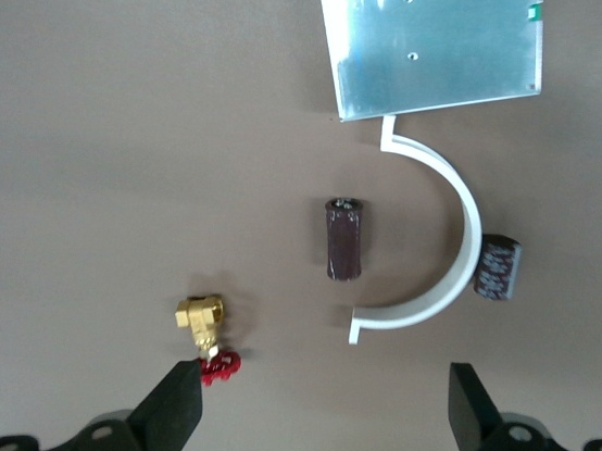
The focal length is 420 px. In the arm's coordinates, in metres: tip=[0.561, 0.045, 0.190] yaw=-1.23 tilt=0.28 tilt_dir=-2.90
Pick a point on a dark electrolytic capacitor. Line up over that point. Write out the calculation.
Dark electrolytic capacitor: at (343, 211)
Going straight down, the gripper lands at: (343, 227)
Error right in the picture ≈ 0.000 m
Error up in the picture ≈ 0.013 m
Picture right, in the arm's axes = (cos(yaw), sin(yaw)) = (cos(-1.23), sin(-1.23)) = (0.334, -0.942)
Picture up, in the arm's axes = (-sin(yaw), cos(yaw)) = (0.942, 0.334)
Move = error right · picture right + error up · picture up = 0.000 · (0.334, -0.942) + 0.013 · (0.942, 0.334) = (0.012, 0.004) m
Target = tip + move = (0.561, 0.045) + (0.012, 0.004) = (0.573, 0.049) m
Distance to move = √(0.012² + 0.004²) = 0.013 m
Already lined up (within 0.02 m)? 0.013 < 0.02, so yes
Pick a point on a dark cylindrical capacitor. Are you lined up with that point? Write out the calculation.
Dark cylindrical capacitor: at (501, 251)
Going straight down, the gripper lands at: (343, 227)
Error right in the picture ≈ 0.122 m
Error up in the picture ≈ -0.020 m
Picture right, in the arm's axes = (cos(yaw), sin(yaw)) = (cos(-1.23), sin(-1.23)) = (0.334, -0.942)
Picture up, in the arm's axes = (-sin(yaw), cos(yaw)) = (0.942, 0.334)
Move = error right · picture right + error up · picture up = 0.122 · (0.334, -0.942) + (-0.020) · (0.942, 0.334) = (0.022, -0.122) m
Target = tip + move = (0.561, 0.045) + (0.022, -0.122) = (0.583, -0.077) m
Distance to move = √(0.022² + (-0.122)²) = 0.124 m
Lined up (within 0.02 m)? 0.124 ≥ 0.02, so no
